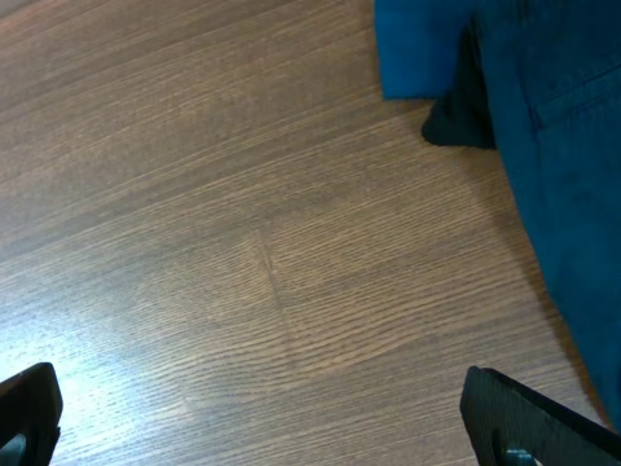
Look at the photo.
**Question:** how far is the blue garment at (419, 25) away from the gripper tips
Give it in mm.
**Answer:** 274 millimetres, roughly.

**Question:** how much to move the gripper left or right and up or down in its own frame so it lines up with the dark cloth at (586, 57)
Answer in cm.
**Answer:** The sideways and vertical offset from the gripper's axis to the dark cloth at (586, 57) is 16.9 centimetres right and 6.4 centimetres up.

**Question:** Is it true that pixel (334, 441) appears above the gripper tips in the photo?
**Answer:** No.

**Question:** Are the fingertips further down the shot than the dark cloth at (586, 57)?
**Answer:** Yes.

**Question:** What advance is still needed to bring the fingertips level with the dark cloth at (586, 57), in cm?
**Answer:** Estimated 17.1 centimetres.

